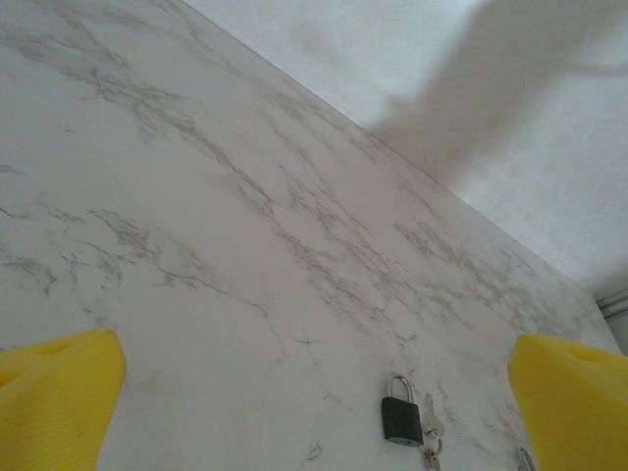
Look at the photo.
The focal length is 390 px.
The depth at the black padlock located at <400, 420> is 0.274 metres.
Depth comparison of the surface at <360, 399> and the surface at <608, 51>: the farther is the surface at <608, 51>.
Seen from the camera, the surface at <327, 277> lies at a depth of 0.332 metres.
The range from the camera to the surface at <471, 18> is 0.436 metres.
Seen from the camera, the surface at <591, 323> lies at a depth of 0.668 metres.
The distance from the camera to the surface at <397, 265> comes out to 0.406 metres.
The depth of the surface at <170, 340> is 0.222 metres.
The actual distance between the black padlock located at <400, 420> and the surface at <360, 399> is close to 0.032 metres.
